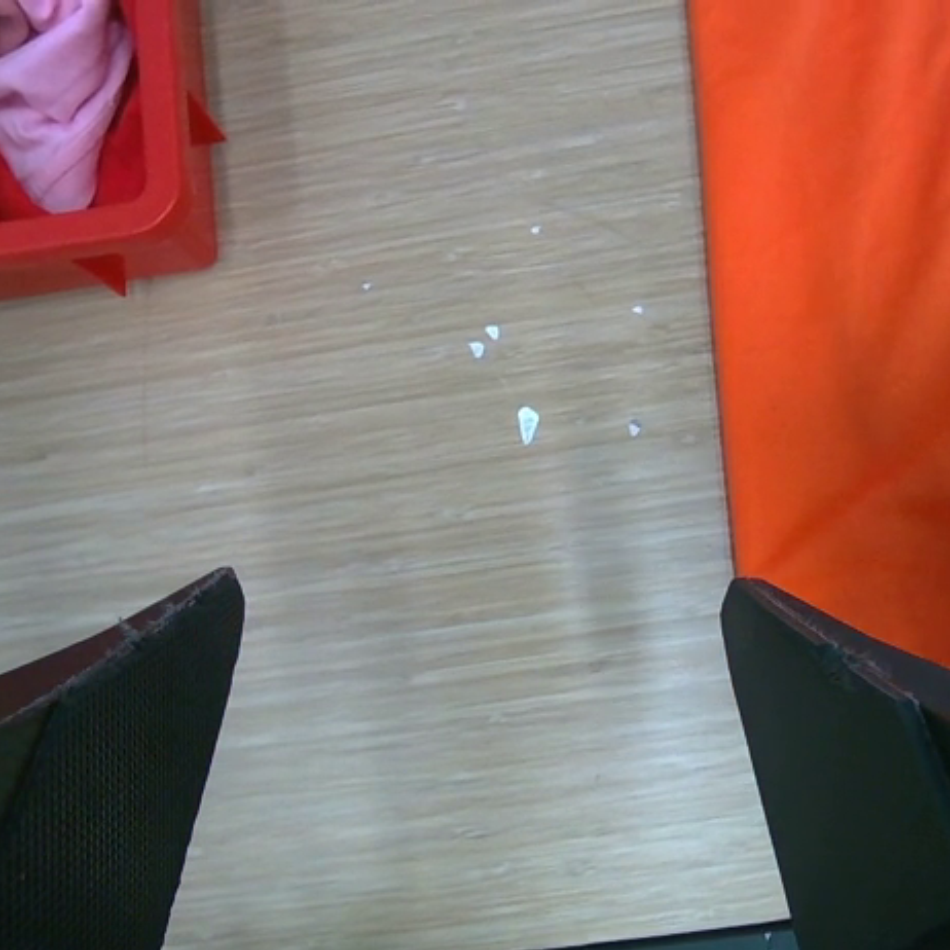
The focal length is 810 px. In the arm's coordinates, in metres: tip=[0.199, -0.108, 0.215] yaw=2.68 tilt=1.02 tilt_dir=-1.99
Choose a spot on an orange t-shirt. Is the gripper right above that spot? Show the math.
Orange t-shirt: at (877, 309)
Spot straight below the gripper: (525, 607)
Offset right in the picture: about 0.153 m
Offset up in the picture: about 0.126 m
Picture right, in the arm's axes = (cos(yaw), sin(yaw)) = (cos(2.68), sin(2.68)) = (-0.895, 0.445)
Picture up, in the arm's axes = (-sin(yaw), cos(yaw)) = (-0.445, -0.895)
Move = offset right * picture right + offset up * picture up = 0.153 * (-0.895, 0.445) + 0.126 * (-0.445, -0.895) = (-0.193, -0.045) m
New position = tip + move = (0.199, -0.108) + (-0.193, -0.045) = (0.006, -0.153) m
Length of the move = sqrt((-0.193)^2 + (-0.045)^2) = 0.198 m
Lined up (within 0.02 m)? 0.198 >= 0.02, so no
